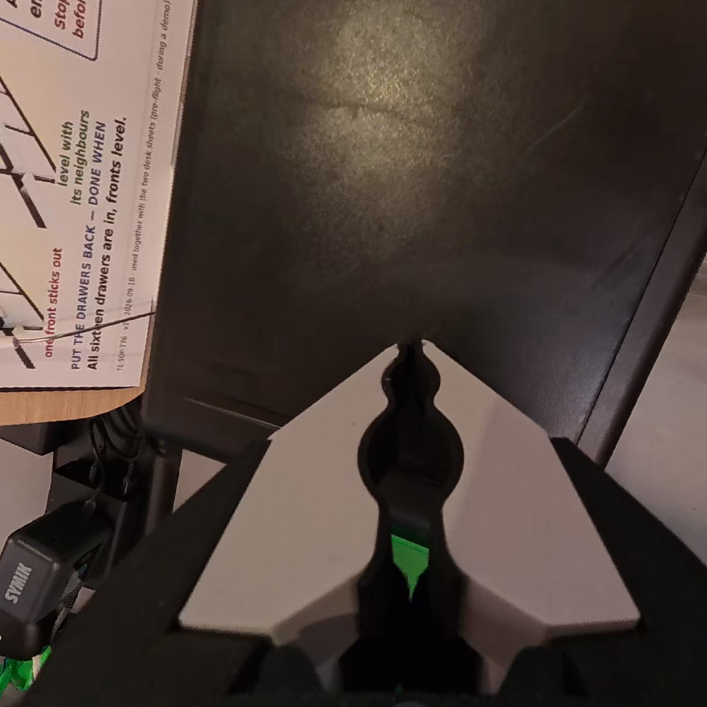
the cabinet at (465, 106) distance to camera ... 13.8 cm
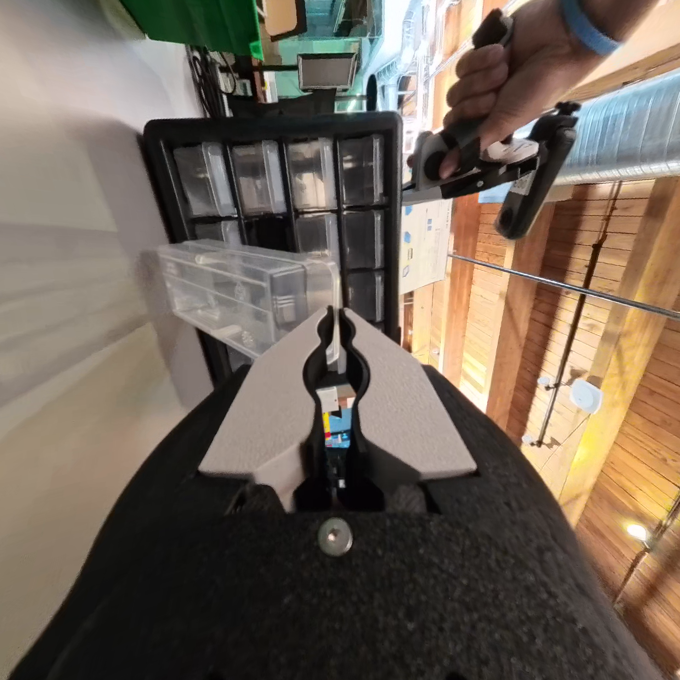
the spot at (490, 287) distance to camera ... 413.2 cm
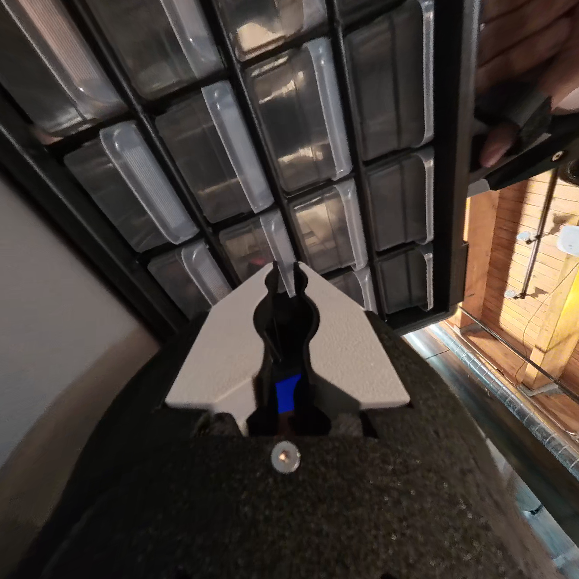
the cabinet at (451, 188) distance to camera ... 13.8 cm
